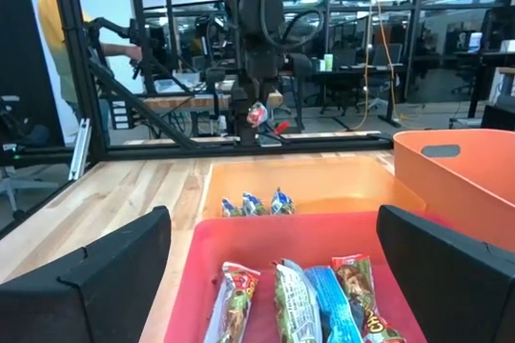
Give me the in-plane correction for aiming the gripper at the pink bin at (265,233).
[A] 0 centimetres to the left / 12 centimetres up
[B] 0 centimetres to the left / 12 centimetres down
[B] 0 centimetres to the left / 12 centimetres down
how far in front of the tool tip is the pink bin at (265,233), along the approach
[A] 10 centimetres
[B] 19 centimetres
[B] 19 centimetres
